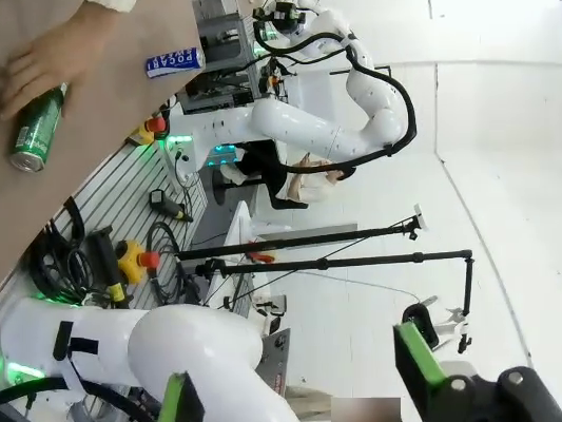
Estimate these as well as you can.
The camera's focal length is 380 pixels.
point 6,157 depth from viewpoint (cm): 40.7
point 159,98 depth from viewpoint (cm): 86.9
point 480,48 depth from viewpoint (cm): 396.9
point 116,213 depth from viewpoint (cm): 89.4
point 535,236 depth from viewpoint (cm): 300.7
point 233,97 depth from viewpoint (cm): 332.5
